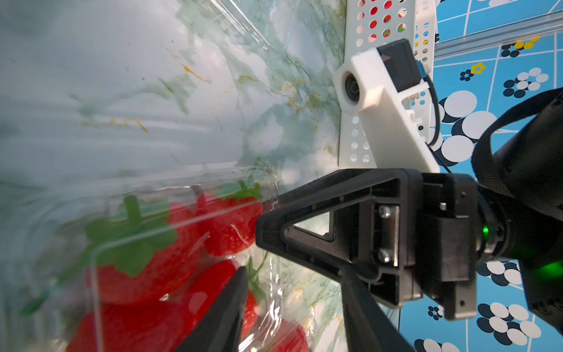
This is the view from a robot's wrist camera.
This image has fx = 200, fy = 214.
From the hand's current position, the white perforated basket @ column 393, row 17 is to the right.
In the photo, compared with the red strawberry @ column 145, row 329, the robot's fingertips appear higher.
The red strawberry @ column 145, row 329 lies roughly 6.4cm from the fingertips.
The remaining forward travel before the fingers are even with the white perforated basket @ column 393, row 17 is 20.1cm.
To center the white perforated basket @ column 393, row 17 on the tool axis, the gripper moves 11.4cm to the right and 12.6cm up.
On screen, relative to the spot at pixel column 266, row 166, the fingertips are lower.
